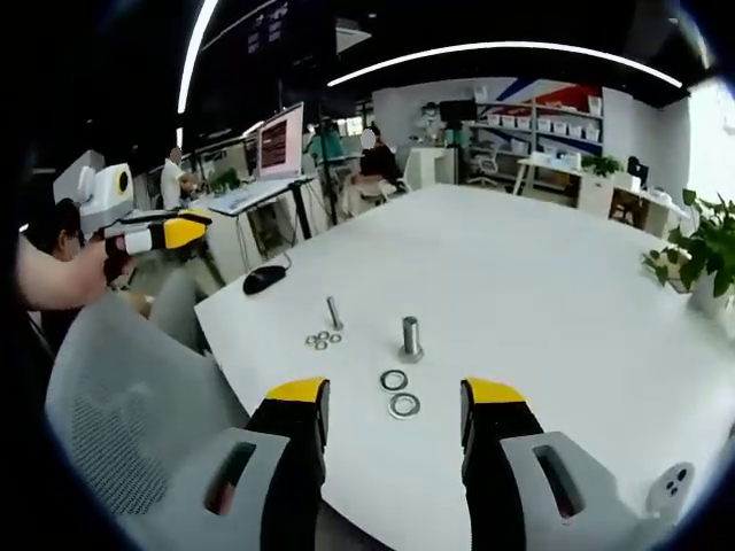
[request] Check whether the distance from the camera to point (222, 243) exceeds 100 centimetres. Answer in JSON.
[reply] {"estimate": true}
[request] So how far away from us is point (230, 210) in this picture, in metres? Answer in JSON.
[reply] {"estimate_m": 0.529}
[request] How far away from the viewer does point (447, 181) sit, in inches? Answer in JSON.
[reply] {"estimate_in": 147.6}
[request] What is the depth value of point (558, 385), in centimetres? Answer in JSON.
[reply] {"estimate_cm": 22.4}
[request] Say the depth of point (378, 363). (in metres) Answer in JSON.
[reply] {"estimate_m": 0.301}
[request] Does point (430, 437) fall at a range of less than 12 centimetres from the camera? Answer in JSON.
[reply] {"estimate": false}
